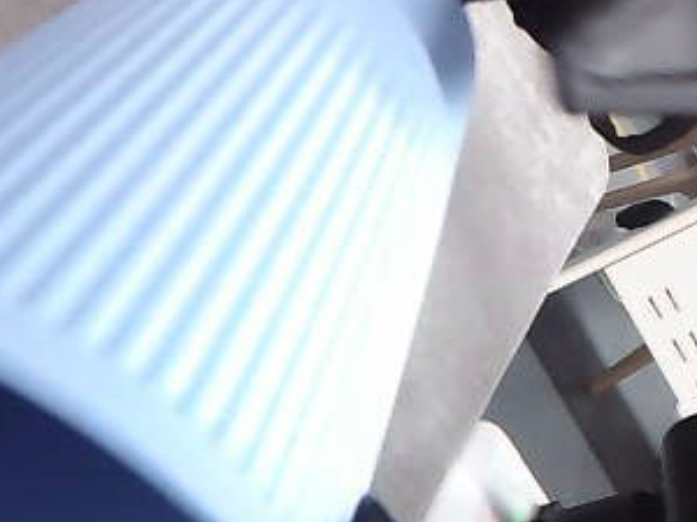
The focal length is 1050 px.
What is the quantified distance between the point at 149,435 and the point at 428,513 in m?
0.413

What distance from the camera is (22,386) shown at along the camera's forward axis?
0.276 feet

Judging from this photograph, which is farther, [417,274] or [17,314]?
[417,274]

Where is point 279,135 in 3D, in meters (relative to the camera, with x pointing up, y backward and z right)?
(0.015, -0.124, -0.008)

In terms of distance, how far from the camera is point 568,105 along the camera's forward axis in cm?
21.4

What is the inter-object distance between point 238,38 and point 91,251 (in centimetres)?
4.9

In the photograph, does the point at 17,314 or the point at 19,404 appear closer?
the point at 17,314

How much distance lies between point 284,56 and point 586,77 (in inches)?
3.51

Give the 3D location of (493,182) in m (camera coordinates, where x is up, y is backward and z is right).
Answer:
(0.050, -0.676, 0.092)

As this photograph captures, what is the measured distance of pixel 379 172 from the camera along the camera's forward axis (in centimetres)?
13.7

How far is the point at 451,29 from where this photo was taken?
187mm

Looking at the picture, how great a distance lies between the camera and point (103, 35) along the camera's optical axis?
131 millimetres

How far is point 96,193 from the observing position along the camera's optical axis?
103mm

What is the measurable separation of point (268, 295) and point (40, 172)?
2.6 centimetres

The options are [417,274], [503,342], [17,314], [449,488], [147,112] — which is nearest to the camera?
[17,314]

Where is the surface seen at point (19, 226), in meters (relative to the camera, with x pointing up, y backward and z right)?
(0.003, -0.096, -0.030)

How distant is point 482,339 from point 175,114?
482 mm

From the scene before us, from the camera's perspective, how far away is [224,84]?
0.126 m

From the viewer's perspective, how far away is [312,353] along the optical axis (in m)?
0.110

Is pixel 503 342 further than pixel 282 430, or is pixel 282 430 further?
pixel 503 342

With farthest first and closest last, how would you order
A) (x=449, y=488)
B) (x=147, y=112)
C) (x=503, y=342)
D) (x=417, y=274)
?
(x=503, y=342) → (x=449, y=488) → (x=417, y=274) → (x=147, y=112)

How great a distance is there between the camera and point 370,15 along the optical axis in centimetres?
16.0

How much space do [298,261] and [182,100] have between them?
0.024m
